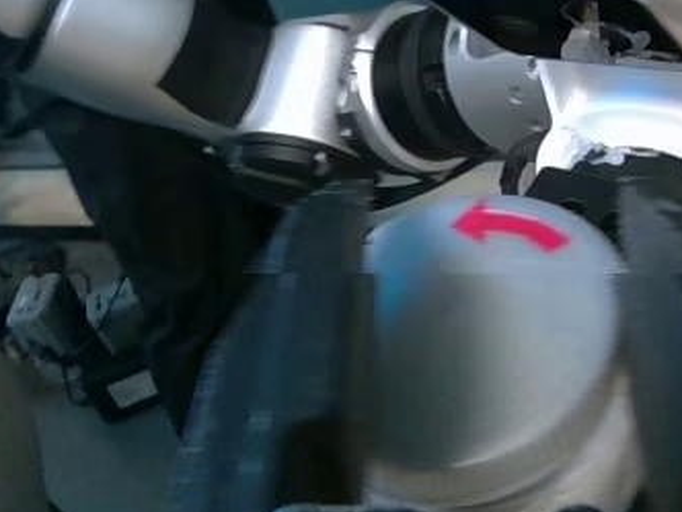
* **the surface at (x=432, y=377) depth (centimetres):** 11
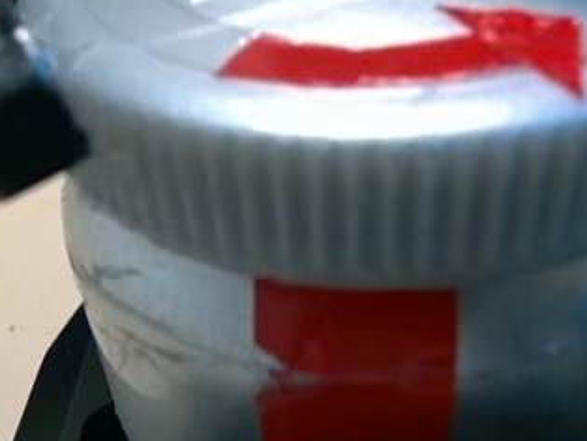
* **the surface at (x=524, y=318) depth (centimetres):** 6
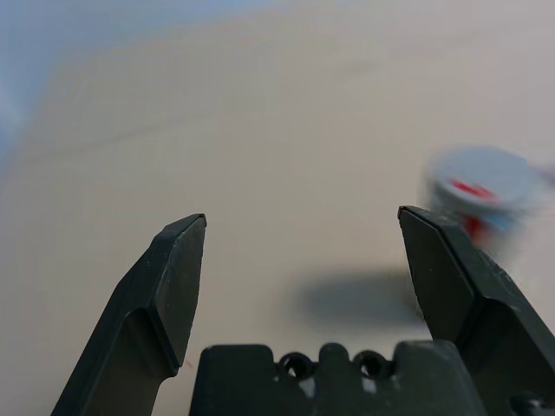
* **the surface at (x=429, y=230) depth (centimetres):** 10
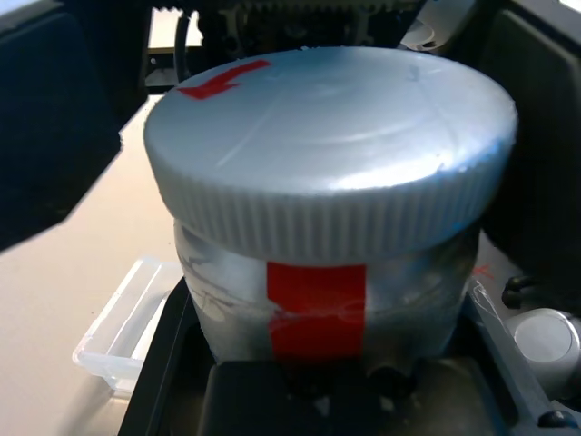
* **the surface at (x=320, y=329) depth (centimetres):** 6
